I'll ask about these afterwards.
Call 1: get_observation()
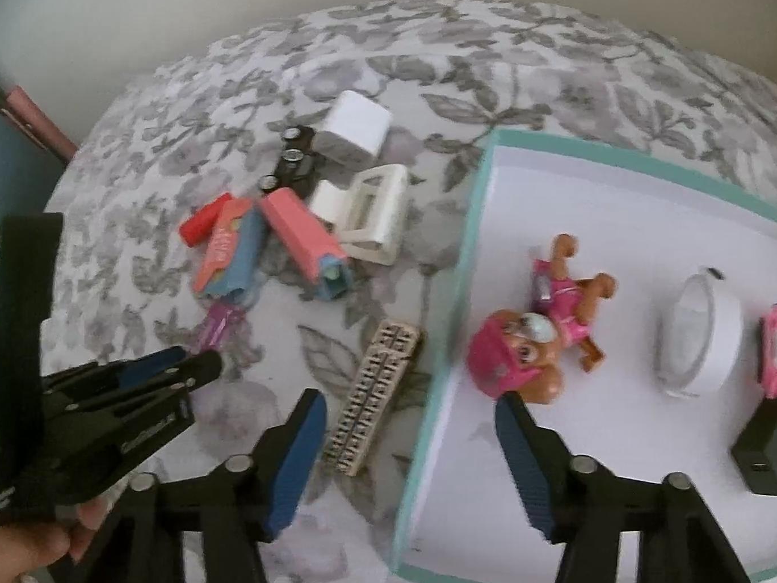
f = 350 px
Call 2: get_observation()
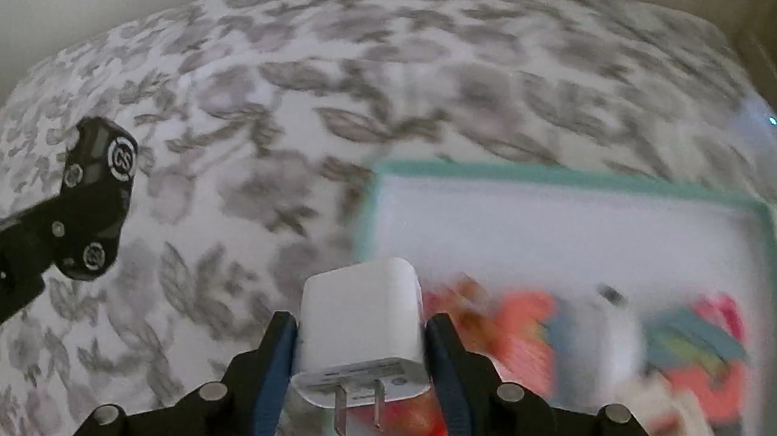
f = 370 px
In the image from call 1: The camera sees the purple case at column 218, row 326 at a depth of 20.4 cm.
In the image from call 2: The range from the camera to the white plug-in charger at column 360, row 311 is 11.1 cm.
